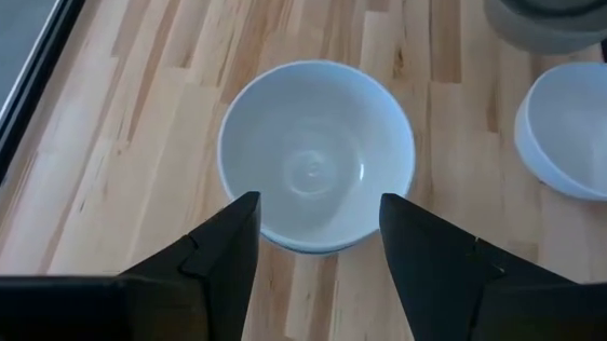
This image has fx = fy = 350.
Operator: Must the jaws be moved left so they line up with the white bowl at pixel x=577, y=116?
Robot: no
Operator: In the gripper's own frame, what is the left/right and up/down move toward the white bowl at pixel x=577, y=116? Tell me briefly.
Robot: Move 31.5 centimetres to the right and 4.4 centimetres down.
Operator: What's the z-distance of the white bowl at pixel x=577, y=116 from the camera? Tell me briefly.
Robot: Its depth is about 40.0 centimetres.
